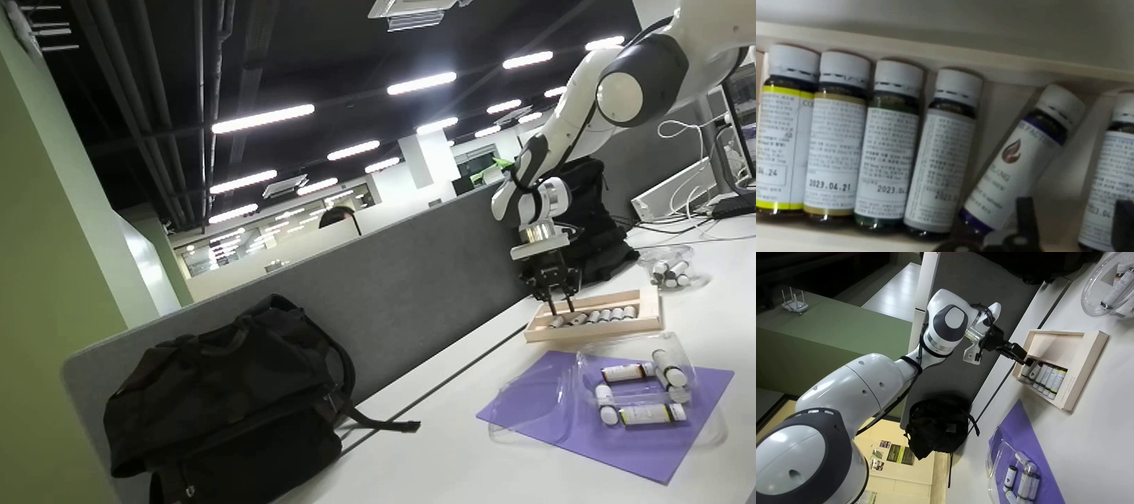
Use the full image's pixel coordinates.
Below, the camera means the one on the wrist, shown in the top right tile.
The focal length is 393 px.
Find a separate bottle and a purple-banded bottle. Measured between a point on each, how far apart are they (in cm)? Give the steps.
Separate bottle: at (1120, 168), depth: about 17.7 cm
Purple-banded bottle: at (1013, 168), depth: about 17.8 cm
Difference across the image: about 4.8 cm
Depth difference = 17.8 - 17.7 = 0.1 cm
Straight-line distance = sqrt(difference across the image^2 + depth difference^2) = sqrt(4.8^2 + 0.1^2) = 4.8 cm
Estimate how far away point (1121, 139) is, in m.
0.177
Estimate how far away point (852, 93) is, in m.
0.177
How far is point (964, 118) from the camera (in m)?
0.177
